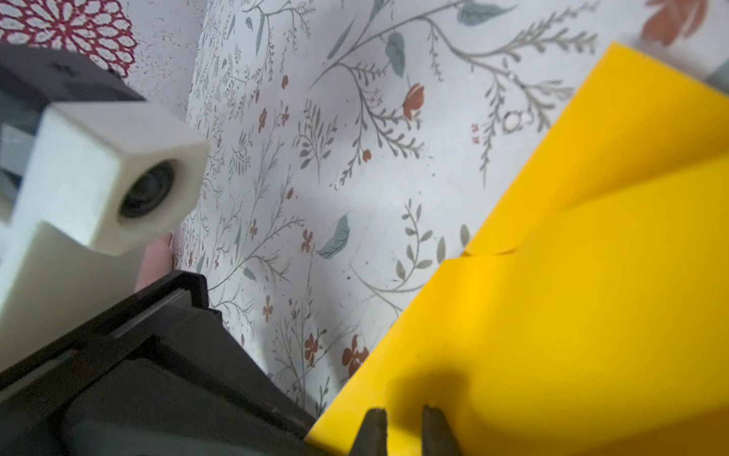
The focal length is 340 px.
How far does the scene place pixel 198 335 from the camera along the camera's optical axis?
0.13m

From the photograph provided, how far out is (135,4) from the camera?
60.4 cm

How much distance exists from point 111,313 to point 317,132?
0.375ft

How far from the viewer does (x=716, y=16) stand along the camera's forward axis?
0.06 m

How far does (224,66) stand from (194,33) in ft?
1.05

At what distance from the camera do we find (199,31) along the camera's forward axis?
0.65 meters

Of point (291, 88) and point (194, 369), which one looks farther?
point (291, 88)

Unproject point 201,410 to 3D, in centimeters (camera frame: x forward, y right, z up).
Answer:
(11.3, -4.9, -5.3)

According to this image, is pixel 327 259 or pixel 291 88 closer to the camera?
pixel 327 259

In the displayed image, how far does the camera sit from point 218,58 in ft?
1.47

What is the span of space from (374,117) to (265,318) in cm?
12.8

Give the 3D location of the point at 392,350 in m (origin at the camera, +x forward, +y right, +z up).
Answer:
(0.106, 0.009, -0.035)

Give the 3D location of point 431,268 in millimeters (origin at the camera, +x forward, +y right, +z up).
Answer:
(107, 22, -12)

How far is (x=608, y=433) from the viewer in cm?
5.8

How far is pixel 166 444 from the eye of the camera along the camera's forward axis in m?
0.11

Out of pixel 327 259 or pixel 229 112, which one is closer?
pixel 327 259

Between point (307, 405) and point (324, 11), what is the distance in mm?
197

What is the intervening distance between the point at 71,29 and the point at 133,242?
0.66 m

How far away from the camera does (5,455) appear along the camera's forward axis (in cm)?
9.3

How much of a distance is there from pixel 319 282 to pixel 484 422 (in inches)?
3.94

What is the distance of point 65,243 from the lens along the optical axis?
4.00 inches

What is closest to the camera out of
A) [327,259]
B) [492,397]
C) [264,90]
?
[492,397]

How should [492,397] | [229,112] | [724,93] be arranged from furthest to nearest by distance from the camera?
[229,112] → [492,397] → [724,93]
